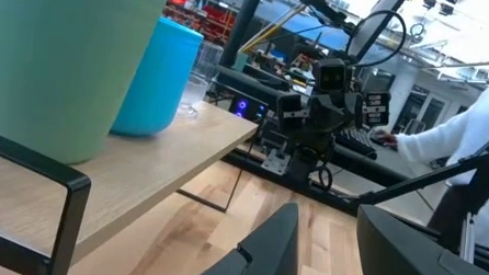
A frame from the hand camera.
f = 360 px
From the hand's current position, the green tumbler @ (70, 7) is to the left.
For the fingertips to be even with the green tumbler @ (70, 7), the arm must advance 0.082 metres.
